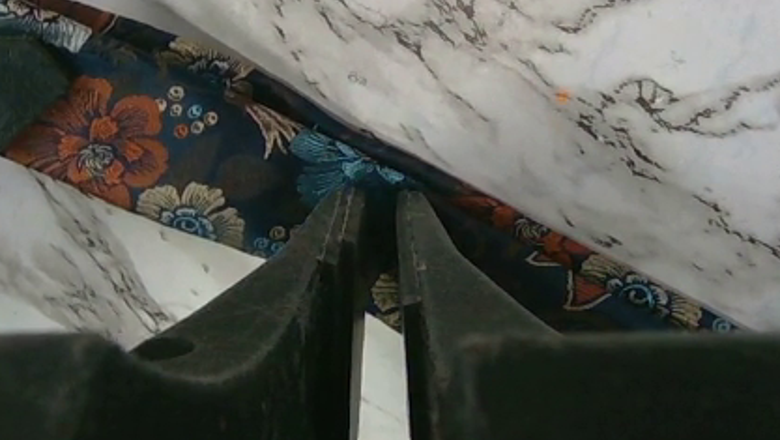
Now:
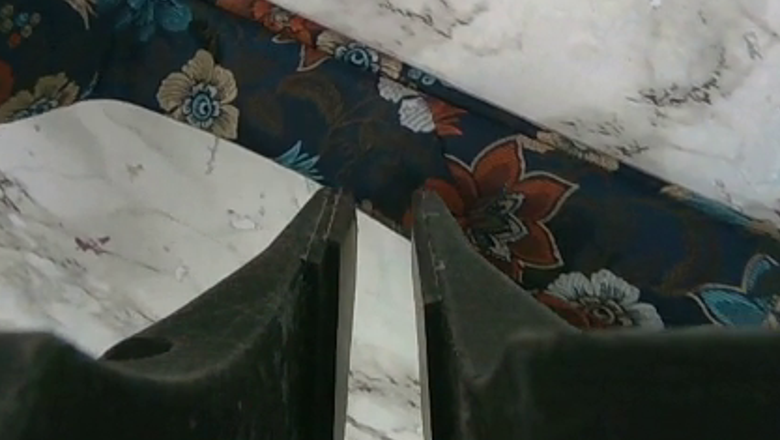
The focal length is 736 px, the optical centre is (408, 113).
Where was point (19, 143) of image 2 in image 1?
[181, 276]
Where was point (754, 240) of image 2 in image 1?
out of view
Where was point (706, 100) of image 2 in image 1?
out of view
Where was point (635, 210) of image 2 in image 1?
out of view
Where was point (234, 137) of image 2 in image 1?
hidden
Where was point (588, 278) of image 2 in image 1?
out of view
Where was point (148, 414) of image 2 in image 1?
on the gripper
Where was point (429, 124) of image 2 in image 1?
out of view
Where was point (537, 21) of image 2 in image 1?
out of view
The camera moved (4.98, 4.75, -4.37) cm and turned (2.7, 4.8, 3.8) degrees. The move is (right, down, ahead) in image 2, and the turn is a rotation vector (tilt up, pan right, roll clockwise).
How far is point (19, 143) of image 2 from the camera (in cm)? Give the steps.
In image 1: (181, 276)
Lens distortion: small
Corrected for the turn = (181, 276) rotated by (-2.7, -4.8, -3.8) degrees = (121, 336)
Shift in y = 336 − 143 = 193 px
Pixels from centre = 336 − 113 = 223 px
Depth = (focal length × move down − pixels from centre × move ahead) / shift = (736 × 4.75 − 223 × (-4.37)) / 193 = (3496 − (-974.51)) / 193 = 4470.51 / 193 = 23.2 cm
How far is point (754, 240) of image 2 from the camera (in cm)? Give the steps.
In image 1: out of view, so can't triangulate
Depth by eye ≈ 14.8 cm
